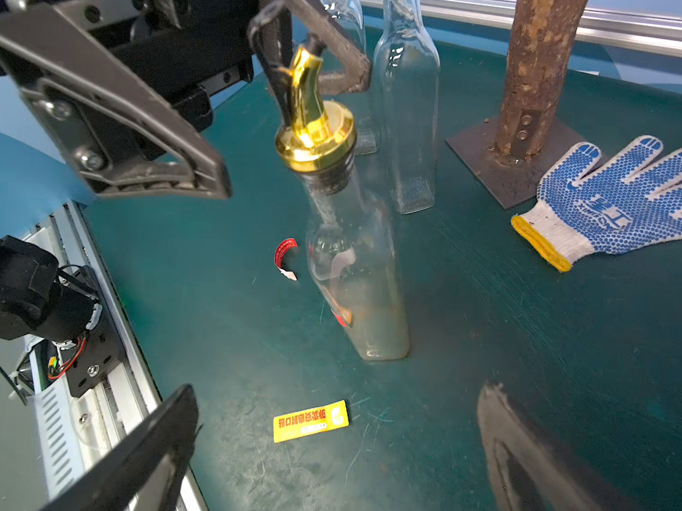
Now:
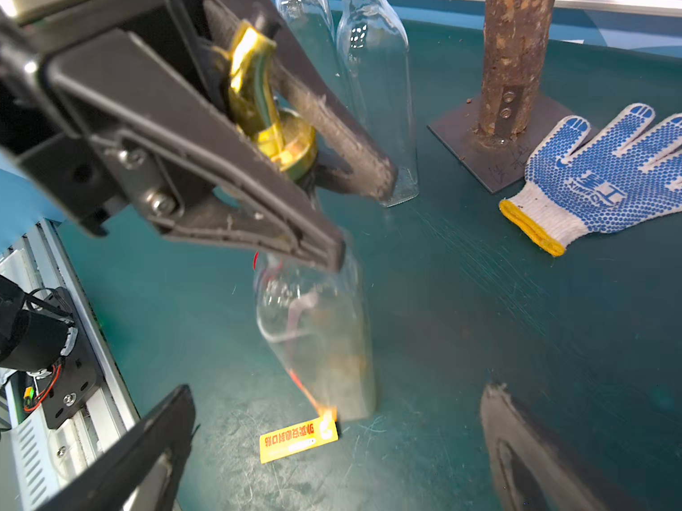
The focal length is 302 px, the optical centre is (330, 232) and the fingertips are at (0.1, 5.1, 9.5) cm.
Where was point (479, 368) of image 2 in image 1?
[484, 368]
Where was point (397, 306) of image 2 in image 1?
[409, 306]
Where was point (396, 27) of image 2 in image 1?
[430, 51]
